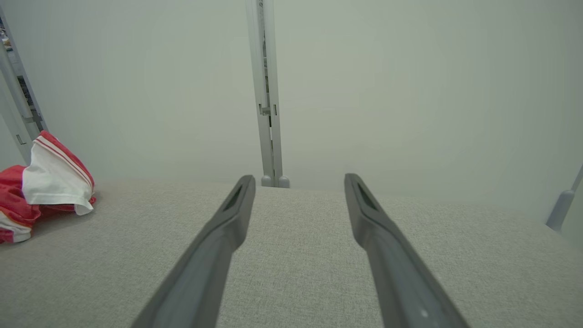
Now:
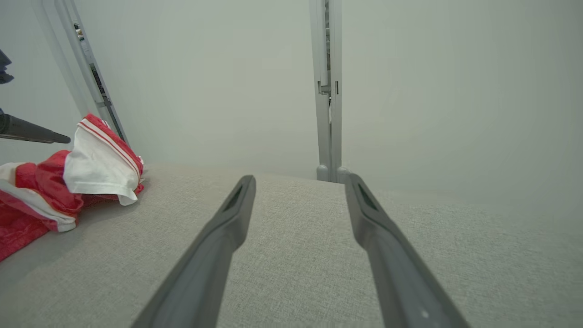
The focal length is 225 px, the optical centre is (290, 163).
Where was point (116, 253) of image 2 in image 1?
[82, 252]
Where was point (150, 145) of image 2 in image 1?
[85, 162]
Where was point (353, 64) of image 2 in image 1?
[286, 91]
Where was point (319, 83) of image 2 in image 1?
[260, 105]
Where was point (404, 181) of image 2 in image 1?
[332, 185]
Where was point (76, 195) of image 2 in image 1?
[34, 206]
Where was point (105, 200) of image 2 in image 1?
[58, 212]
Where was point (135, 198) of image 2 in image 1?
[91, 208]
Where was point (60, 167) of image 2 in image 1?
[17, 181]
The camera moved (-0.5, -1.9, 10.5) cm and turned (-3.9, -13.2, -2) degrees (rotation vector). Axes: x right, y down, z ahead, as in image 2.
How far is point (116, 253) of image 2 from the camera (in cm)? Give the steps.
Match in image 1: (82, 252)
Lens distortion: too large to triangulate
Estimated depth ≈ 28.2 cm
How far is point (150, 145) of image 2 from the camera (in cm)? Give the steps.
Match in image 1: (85, 162)
Lens distortion: too large to triangulate
Estimated depth ≈ 107.9 cm
